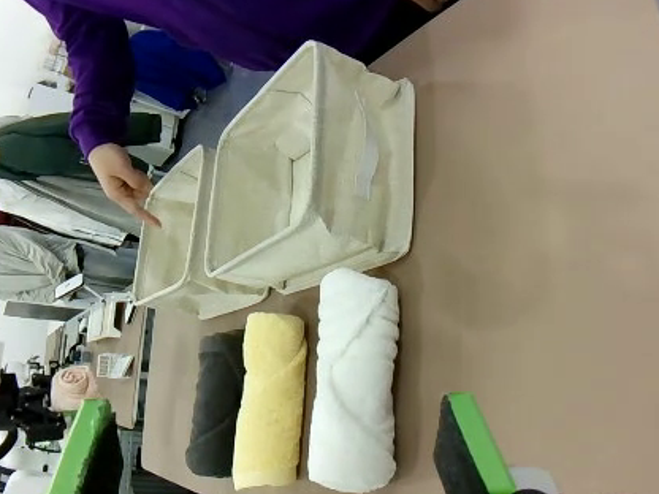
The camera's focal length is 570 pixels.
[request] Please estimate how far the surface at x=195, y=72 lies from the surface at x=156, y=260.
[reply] 328.1 centimetres
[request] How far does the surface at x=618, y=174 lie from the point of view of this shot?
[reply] 40.6 centimetres
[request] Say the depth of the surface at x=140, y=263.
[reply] 100.9 centimetres
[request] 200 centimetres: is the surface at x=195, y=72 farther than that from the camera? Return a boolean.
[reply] true
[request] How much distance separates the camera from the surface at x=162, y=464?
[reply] 106.6 centimetres
